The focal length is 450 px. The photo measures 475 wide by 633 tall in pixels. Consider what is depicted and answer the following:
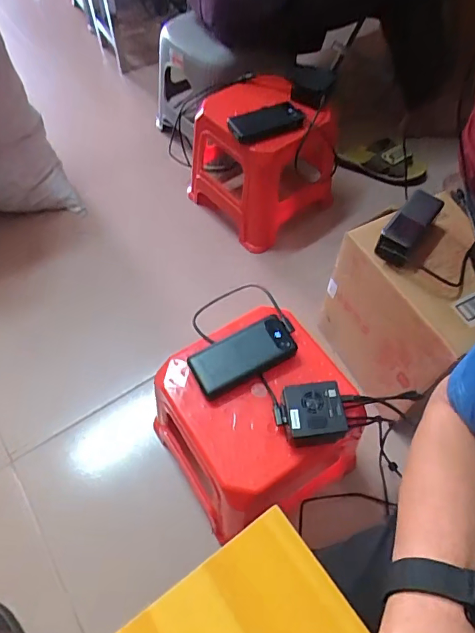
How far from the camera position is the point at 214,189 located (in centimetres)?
102.3

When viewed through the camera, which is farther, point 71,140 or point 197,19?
point 71,140

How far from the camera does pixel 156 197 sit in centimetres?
143.0

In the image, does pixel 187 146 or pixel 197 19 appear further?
pixel 187 146

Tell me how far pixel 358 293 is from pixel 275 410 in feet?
0.930

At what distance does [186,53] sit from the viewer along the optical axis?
976mm

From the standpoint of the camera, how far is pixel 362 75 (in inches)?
51.98

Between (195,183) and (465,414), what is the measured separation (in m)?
0.874

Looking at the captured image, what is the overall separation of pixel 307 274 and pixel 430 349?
0.405 m

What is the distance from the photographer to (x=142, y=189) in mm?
1471

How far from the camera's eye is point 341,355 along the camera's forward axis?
870 mm

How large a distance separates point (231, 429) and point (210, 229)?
0.918m

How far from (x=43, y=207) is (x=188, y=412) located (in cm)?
70.7

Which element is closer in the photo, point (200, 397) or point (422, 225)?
point (200, 397)

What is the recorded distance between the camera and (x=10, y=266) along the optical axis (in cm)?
104.9

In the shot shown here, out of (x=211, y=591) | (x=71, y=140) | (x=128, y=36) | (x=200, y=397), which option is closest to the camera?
(x=211, y=591)

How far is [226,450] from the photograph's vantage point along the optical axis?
24.04 inches

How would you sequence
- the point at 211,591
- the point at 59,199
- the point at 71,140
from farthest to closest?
the point at 71,140, the point at 59,199, the point at 211,591

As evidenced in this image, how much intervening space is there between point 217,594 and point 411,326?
0.517 metres

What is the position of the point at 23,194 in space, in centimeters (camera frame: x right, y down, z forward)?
(-48.6, -27.8, 101.8)

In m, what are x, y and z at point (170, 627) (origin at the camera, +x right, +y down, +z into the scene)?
(-0.047, 0.221, 0.319)

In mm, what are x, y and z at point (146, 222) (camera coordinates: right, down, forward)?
(-314, -323, 1537)

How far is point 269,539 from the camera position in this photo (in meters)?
0.354
